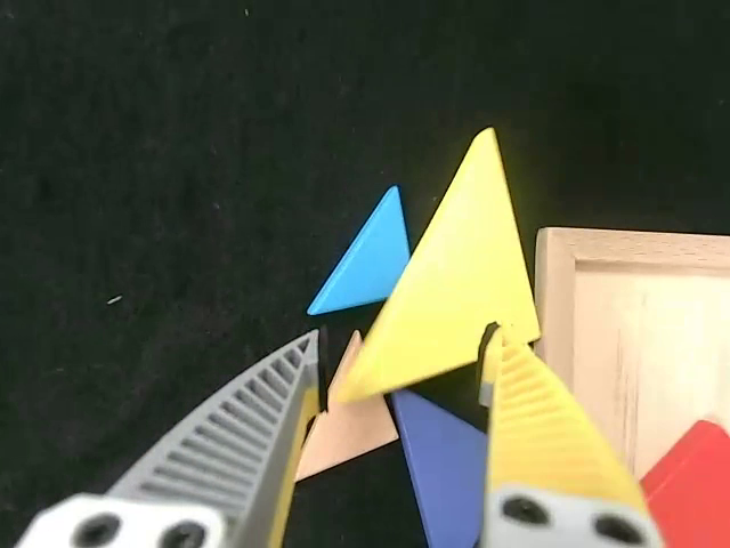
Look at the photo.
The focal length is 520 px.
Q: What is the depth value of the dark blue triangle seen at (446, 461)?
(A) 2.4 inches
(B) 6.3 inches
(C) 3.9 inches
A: (B) 6.3 inches
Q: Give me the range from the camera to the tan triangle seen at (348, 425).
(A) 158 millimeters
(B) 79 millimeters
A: (A) 158 millimeters
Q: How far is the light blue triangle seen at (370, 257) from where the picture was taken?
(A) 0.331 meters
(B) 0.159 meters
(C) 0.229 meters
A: (B) 0.159 meters
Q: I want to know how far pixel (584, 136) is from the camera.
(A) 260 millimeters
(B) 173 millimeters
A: (B) 173 millimeters
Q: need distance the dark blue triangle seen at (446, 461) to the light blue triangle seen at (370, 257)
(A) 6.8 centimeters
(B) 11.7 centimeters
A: (A) 6.8 centimeters
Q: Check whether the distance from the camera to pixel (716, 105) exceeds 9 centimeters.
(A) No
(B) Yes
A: (B) Yes
